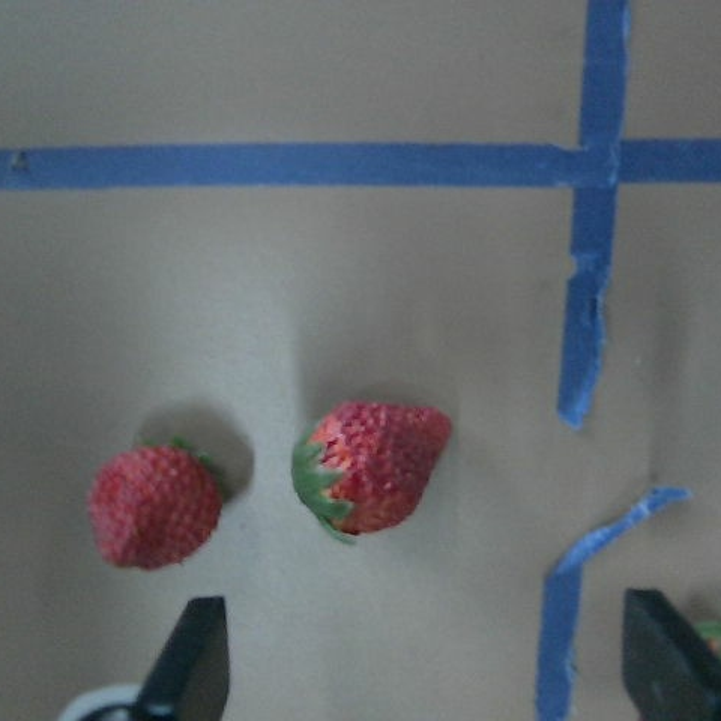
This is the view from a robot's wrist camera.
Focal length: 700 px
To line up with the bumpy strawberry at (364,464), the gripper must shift left.
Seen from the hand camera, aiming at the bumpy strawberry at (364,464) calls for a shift up.
